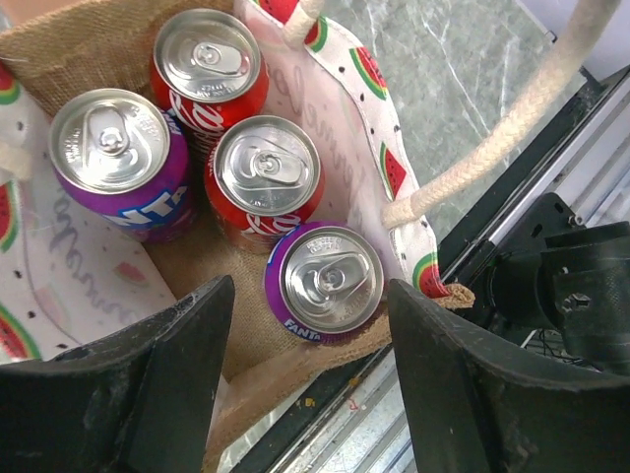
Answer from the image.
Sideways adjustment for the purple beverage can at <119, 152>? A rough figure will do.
9 cm left, roughly.
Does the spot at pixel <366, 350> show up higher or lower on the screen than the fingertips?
The spot at pixel <366, 350> is lower in the picture.
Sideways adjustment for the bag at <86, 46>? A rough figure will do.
10 cm left, roughly.
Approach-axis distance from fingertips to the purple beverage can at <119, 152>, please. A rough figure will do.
Looks like 7 cm.
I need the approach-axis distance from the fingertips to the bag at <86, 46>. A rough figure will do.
9 cm ahead.
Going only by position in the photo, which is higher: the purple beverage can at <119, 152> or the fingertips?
In the photo, the purple beverage can at <119, 152> appears higher than the fingertips.
